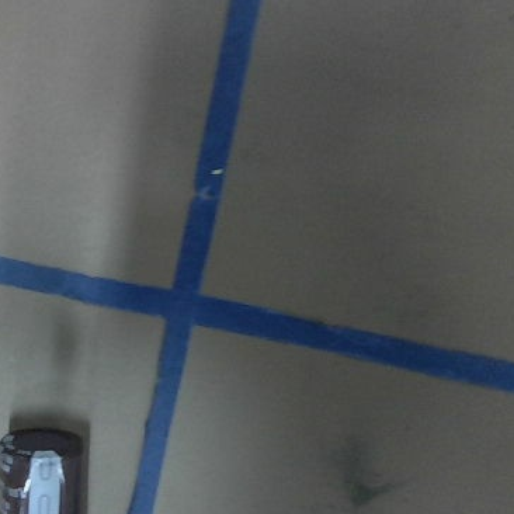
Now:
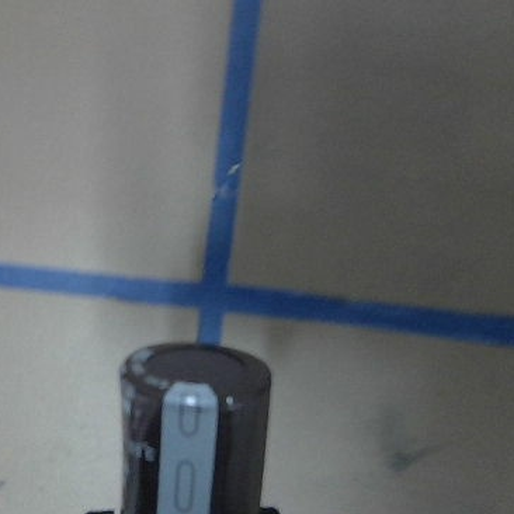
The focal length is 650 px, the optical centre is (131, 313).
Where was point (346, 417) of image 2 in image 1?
[308, 447]
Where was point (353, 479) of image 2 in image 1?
[308, 512]
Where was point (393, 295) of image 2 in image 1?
[372, 322]
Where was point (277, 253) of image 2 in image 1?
[256, 265]
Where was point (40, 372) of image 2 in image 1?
out of view
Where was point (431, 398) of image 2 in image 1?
[397, 432]
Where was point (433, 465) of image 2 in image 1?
[391, 502]
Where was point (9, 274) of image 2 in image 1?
out of view
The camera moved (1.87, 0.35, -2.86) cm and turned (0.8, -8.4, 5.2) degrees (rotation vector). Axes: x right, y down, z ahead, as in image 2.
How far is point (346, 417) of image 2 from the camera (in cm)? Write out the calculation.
Same point in image 1: (308, 447)
Lens distortion: small
With the camera's turn undone = (308, 447) rotated by (-0.8, 8.4, -5.2) degrees = (429, 442)
Disparity in x = 429 - 346 = 83 px
Pixels from centre = 429 - 131 = 298 px
Depth = (focal length × move right - pixels from centre × move ahead) / disparity = (650 × 1.87 - 298 × (-2.86)) / 83 = (1215.5 - (-852.28)) / 83 = 2067.78 / 83 = 24.9 cm
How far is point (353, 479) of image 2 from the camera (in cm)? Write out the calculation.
Same point in image 1: (308, 512)
Lens distortion: small
With the camera's turn undone = (308, 512) rotated by (-0.8, 8.4, -5.2) degrees = (436, 511)
Disparity in x = 436 - 353 = 83 px
Pixels from centre = 436 - 131 = 305 px
Depth = (focal length × move right - pixels from centre × move ahead) / disparity = (650 × 1.87 - 305 × (-2.86)) / 83 = (1215.5 - (-872.3)) / 83 = 2087.8 / 83 = 25.2 cm
